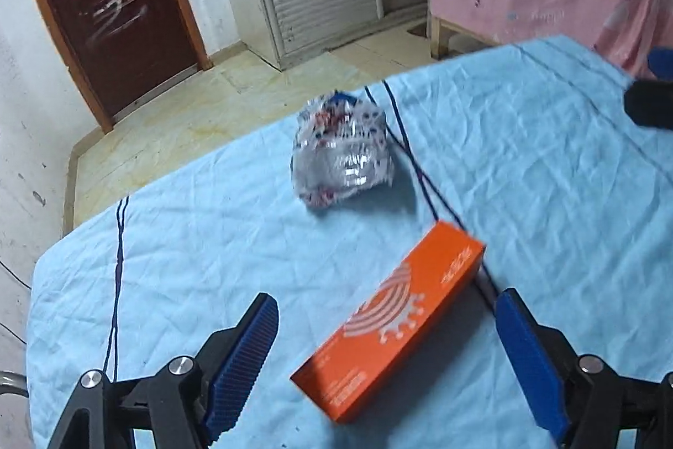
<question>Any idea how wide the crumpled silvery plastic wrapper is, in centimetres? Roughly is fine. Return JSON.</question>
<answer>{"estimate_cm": 5}</answer>
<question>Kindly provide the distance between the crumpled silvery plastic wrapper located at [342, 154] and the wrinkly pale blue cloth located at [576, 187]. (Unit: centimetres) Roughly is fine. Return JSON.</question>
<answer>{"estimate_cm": 14}</answer>
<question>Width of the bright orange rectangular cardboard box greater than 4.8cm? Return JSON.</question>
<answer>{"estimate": false}</answer>
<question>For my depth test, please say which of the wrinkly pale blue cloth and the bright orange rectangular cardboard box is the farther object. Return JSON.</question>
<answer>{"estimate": "wrinkly pale blue cloth"}</answer>
